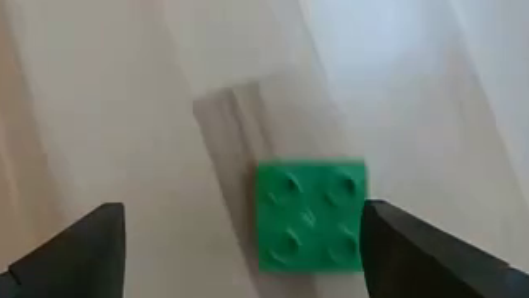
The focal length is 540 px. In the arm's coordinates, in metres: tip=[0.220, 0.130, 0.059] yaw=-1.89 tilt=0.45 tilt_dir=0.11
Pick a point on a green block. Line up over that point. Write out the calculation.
Green block: pixel (310, 216)
Spot straight below the gripper: (257, 206)
Offset right in the picture ~ 0.015 m
Offset up in the picture ~ -0.002 m
Picture right, in the arm's axes = (cos(yaw), sin(yaw)) = (cos(-1.89), sin(-1.89)) = (-0.314, -0.949)
Picture up, in the arm's axes = (-sin(yaw), cos(yaw)) = (0.949, -0.314)
Move = offset right * picture right + offset up * picture up = 0.015 * (-0.314, -0.949) + (-0.002) * (0.949, -0.314) = (-0.007, -0.014) m
New position = tip + move = (0.220, 0.130) + (-0.007, -0.014) = (0.213, 0.116) m
Distance to move = sqrt((-0.007)**2 + (-0.014)**2) = 0.016 m
Lined up before moving (within 0.02 m)? 0.016 < 0.02, so yes
